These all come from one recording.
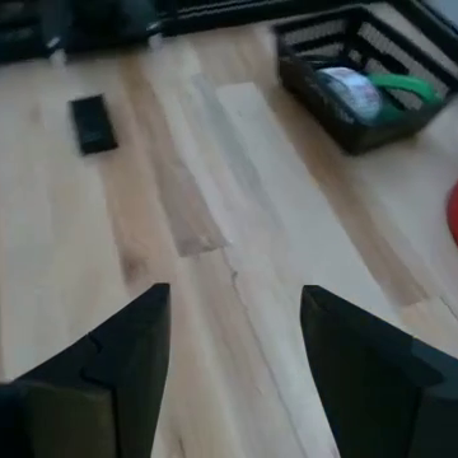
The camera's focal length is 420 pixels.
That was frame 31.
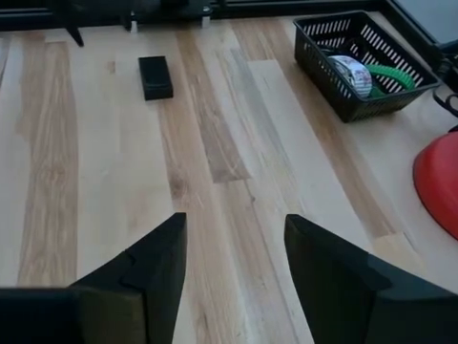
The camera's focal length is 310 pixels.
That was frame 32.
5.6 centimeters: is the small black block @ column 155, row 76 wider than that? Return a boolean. False
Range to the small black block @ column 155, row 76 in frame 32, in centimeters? 37.3 centimeters
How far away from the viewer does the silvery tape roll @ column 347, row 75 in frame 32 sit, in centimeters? 34.4 centimeters
